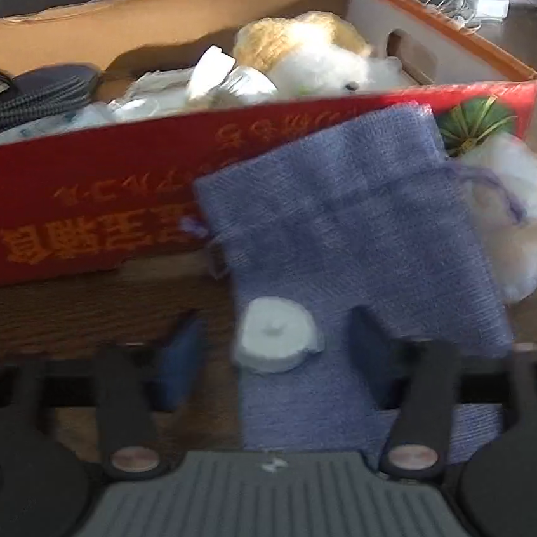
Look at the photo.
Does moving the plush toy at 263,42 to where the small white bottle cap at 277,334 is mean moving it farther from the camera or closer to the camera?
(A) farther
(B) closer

B

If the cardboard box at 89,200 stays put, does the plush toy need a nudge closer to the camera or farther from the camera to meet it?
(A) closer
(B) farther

A

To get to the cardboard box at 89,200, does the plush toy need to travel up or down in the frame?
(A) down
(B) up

A

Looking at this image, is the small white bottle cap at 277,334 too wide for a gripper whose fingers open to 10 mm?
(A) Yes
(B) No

A

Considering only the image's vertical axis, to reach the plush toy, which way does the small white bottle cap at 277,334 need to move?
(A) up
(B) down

A

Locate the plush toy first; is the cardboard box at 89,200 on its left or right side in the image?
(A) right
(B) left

B

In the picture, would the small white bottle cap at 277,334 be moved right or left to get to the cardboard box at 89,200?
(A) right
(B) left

B

